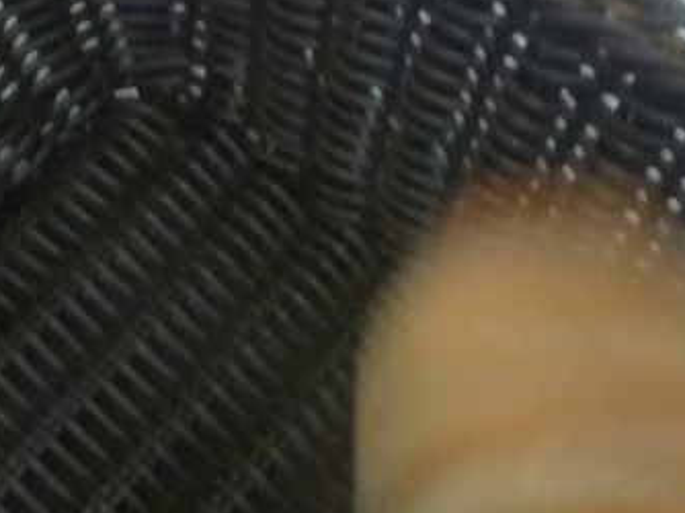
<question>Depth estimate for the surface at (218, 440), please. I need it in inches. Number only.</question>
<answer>11.3</answer>
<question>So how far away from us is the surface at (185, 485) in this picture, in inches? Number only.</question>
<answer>11.1</answer>
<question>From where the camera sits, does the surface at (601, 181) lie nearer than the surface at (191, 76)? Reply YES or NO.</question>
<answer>YES</answer>
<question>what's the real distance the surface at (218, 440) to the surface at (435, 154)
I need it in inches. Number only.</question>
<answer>3.2</answer>
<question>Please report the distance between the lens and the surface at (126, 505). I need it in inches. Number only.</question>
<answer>11.0</answer>
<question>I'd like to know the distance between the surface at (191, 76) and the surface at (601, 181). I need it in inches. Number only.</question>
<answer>4.7</answer>
